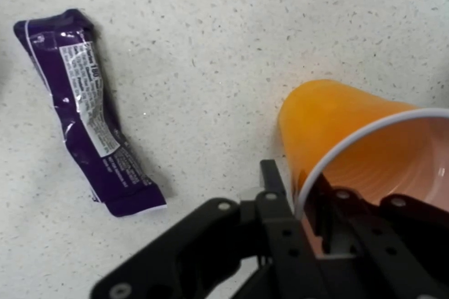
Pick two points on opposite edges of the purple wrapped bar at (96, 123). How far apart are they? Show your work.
Physical size ~ 14.0 cm
Edges: (48, 17), (137, 213)
Size in pixels = sqrt((137 - 48)**2 + (213 - 17)**2) = 215 px
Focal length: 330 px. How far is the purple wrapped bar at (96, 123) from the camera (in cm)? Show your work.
Distance = focal length * physical size / size in pixels = 330 * 14.0 / 215 = 21.5 cm
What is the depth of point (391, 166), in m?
0.193
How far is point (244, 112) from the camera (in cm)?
24.2
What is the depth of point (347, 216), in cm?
11.0
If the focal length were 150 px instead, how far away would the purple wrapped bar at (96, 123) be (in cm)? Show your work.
Distance = focal length * physical size / size in pixels = 150 * 14.0 / 215 = 9.8 cm
